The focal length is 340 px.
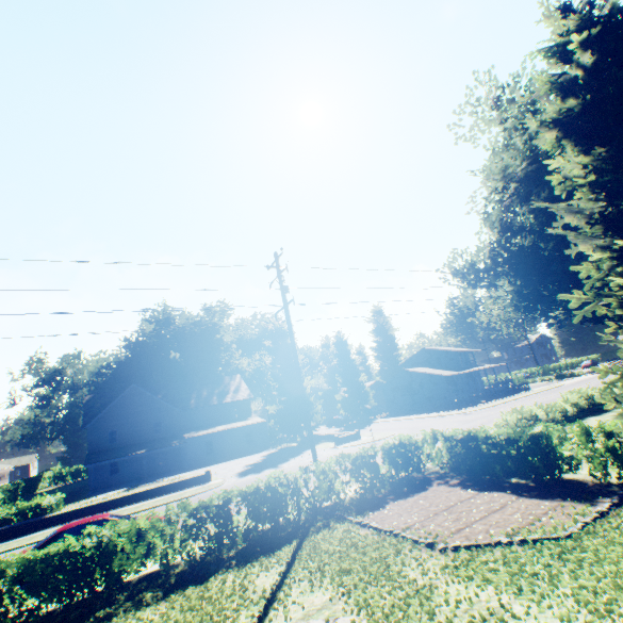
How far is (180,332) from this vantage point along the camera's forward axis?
6136 centimetres

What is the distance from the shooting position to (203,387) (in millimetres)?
50435

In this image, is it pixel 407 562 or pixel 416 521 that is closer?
pixel 407 562

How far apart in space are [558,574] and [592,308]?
5594mm

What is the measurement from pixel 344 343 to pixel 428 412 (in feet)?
64.6

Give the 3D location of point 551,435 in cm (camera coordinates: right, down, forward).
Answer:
(846, 439, 1228)

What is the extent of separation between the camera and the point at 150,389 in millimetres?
48028

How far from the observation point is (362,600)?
23.2 feet

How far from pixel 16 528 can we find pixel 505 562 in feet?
87.5

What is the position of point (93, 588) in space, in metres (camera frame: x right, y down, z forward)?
(-6.15, 7.78, 9.45)

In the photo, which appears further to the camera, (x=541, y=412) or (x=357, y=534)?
(x=541, y=412)

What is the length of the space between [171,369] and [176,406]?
33.9ft

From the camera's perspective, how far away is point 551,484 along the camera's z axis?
457 inches

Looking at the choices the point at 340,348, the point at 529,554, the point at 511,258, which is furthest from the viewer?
the point at 340,348

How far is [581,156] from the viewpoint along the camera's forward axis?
7.67m

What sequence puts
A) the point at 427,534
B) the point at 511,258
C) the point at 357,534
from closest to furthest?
1. the point at 427,534
2. the point at 357,534
3. the point at 511,258

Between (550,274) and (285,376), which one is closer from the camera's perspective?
(550,274)

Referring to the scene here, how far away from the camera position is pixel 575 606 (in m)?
5.83

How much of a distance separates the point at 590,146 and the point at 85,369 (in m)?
88.5

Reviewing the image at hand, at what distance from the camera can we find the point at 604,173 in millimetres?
7228

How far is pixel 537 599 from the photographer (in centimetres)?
607

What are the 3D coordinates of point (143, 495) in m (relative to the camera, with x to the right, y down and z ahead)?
(-11.90, 13.01, 23.78)

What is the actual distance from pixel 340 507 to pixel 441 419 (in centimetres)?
2662
